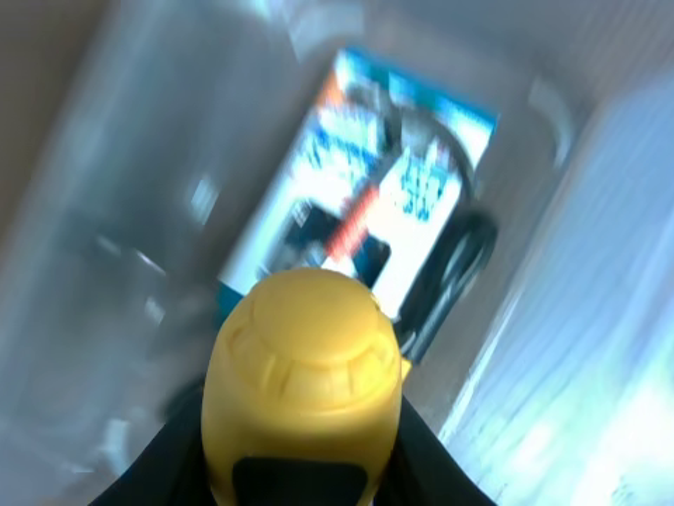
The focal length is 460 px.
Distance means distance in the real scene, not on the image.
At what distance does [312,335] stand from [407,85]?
6.99 inches

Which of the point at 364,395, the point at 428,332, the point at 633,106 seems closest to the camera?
the point at 364,395

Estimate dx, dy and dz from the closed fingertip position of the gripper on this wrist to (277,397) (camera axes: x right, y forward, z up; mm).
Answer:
(0, -31, 14)

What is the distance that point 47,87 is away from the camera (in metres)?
0.26

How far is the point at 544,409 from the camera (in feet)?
0.77

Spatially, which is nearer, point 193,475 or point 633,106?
point 193,475

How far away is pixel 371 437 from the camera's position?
0.07 metres

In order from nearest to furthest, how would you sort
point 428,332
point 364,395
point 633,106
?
point 364,395
point 428,332
point 633,106

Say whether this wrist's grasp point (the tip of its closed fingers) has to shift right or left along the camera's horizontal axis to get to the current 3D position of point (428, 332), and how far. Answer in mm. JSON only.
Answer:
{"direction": "right", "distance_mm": 51}

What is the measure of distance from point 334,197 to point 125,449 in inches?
7.12

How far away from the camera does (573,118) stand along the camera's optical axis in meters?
0.24

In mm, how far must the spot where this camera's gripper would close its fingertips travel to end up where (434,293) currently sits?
133

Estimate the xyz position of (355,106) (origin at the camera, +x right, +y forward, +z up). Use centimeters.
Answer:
(0.9, 21.7, 7.0)

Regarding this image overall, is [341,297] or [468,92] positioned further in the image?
[468,92]

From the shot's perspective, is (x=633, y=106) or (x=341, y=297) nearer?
(x=341, y=297)

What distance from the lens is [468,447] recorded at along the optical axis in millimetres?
235

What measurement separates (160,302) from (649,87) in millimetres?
278

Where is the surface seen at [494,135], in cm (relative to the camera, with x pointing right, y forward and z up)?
(8.1, 24.3, 6.1)

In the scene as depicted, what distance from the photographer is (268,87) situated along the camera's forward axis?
25.0cm

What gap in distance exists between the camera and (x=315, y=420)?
64 millimetres

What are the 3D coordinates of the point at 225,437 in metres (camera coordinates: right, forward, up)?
(-0.017, 0.067, -0.028)

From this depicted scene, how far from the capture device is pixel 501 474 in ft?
0.76

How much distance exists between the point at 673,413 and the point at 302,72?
25.4 cm

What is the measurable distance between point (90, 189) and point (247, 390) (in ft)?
0.77

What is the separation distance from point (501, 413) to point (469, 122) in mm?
144

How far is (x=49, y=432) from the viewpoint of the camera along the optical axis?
24.7cm

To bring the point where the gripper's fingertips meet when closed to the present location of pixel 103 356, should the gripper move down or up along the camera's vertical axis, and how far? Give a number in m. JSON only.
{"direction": "down", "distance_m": 0.024}
